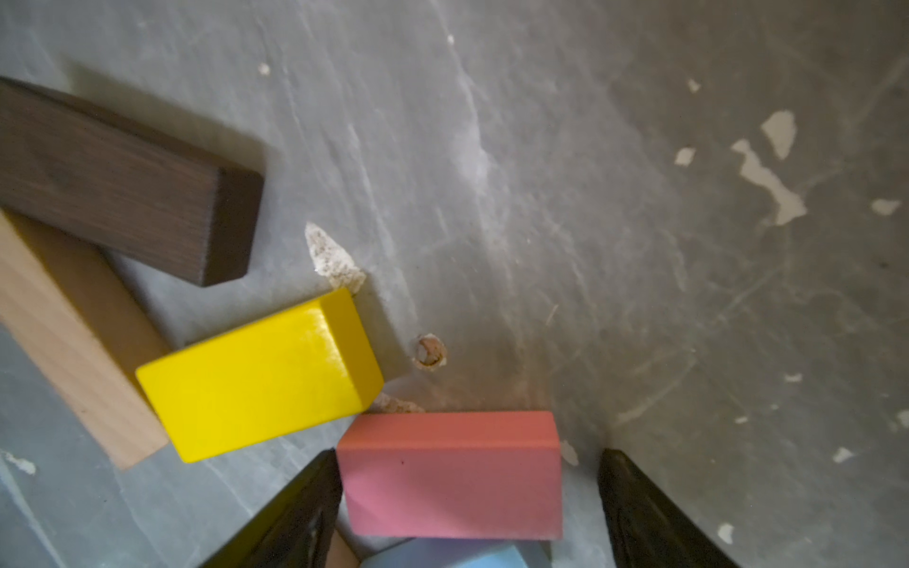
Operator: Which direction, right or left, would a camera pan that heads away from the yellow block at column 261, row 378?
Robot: Right
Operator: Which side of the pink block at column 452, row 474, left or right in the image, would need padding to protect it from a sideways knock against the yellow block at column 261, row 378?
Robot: Left
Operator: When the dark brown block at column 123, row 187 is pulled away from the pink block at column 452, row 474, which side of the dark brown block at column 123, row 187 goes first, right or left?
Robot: Left
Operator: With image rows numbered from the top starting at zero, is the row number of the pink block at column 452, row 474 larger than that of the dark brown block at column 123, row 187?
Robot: Yes
